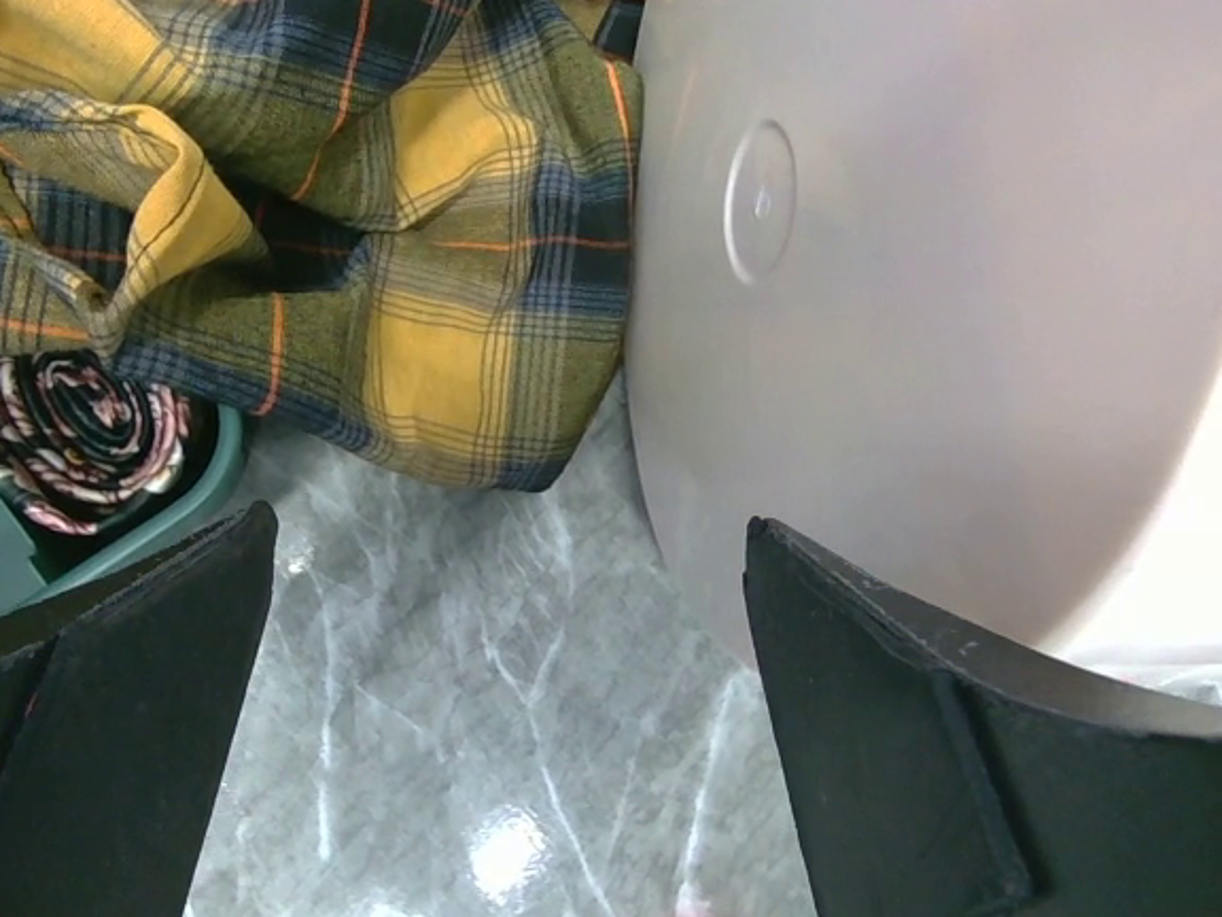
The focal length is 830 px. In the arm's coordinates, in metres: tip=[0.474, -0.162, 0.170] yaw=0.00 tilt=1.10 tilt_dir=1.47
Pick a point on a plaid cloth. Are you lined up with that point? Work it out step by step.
Plaid cloth: at (295, 164)
Spot straight below the gripper: (442, 570)
Offset right in the picture ≈ -0.049 m
Offset up in the picture ≈ 0.100 m
Picture right, in the arm's axes = (cos(yaw), sin(yaw)) = (cos(0.00), sin(0.00)) = (1.000, 0.000)
Picture up, in the arm's axes = (-sin(yaw), cos(yaw)) = (0.000, 1.000)
Move = offset right × picture right + offset up × picture up = -0.049 × (1.000, 0.000) + 0.100 × (0.000, 1.000) = (-0.049, 0.100) m
Goal = tip + move = (0.474, -0.162) + (-0.049, 0.100) = (0.425, -0.062) m
Distance to move = √((-0.049)² + 0.100²) = 0.111 m
Lined up (within 0.02 m)? 0.111 ≥ 0.02, so no
